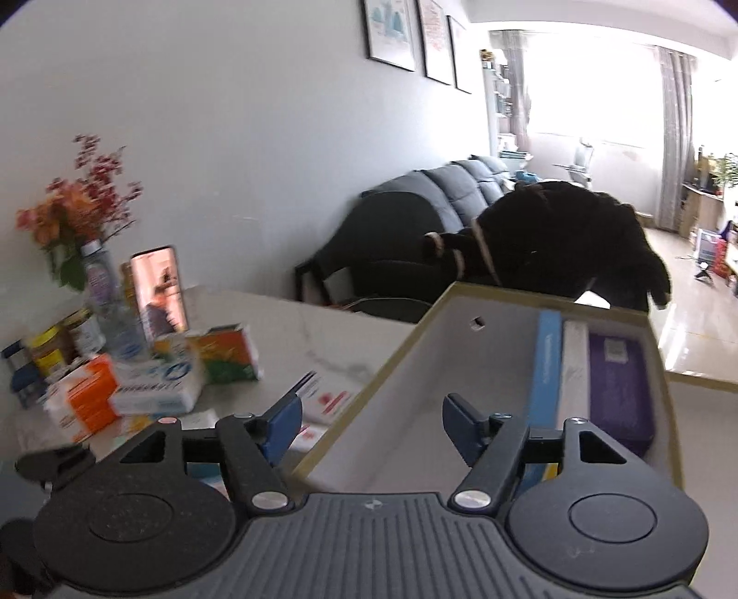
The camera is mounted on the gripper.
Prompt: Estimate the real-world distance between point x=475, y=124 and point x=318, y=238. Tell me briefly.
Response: Straight line: 254.7 cm.

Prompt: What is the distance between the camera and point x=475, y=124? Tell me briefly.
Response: Depth: 283.9 cm.

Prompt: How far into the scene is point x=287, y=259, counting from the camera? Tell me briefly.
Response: Maybe 113.2 cm.

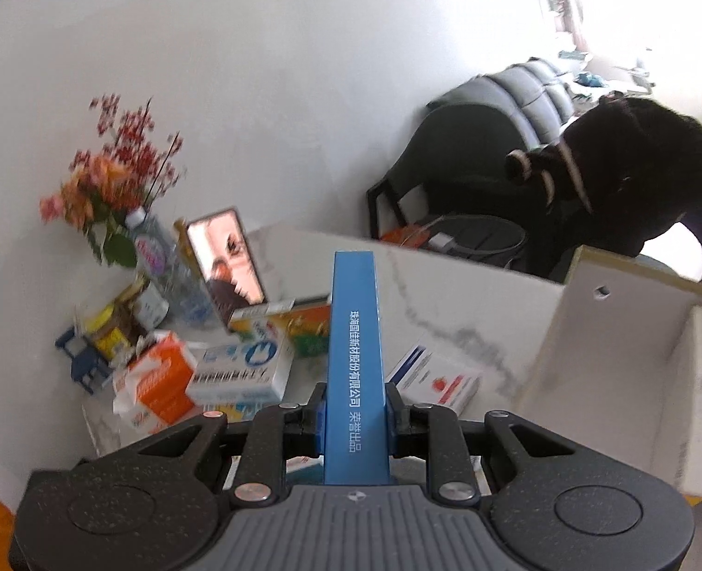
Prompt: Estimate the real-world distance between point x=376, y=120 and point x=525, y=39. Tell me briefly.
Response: Straight line: 218.0 cm.

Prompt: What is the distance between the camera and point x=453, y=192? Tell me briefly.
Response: Depth: 117.5 cm.

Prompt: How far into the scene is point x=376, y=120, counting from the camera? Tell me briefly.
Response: Maybe 104.7 cm.

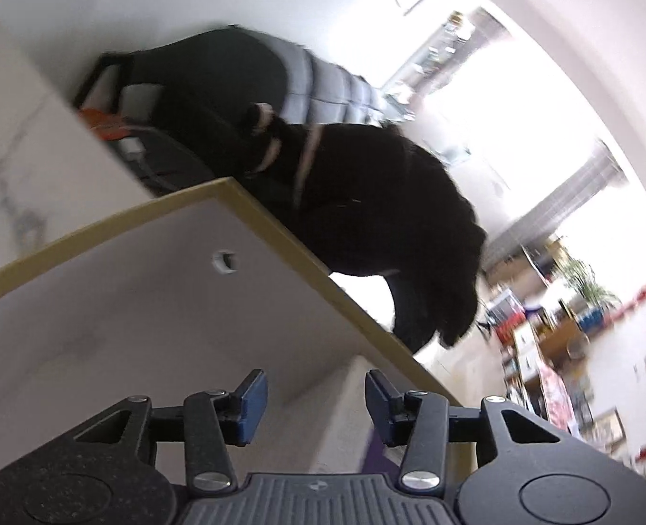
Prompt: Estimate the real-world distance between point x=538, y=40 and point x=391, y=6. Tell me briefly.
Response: Straight line: 182.6 cm.

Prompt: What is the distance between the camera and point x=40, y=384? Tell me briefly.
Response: Depth: 14.9 cm.

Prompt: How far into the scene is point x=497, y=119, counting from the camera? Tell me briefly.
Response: Maybe 373.1 cm.

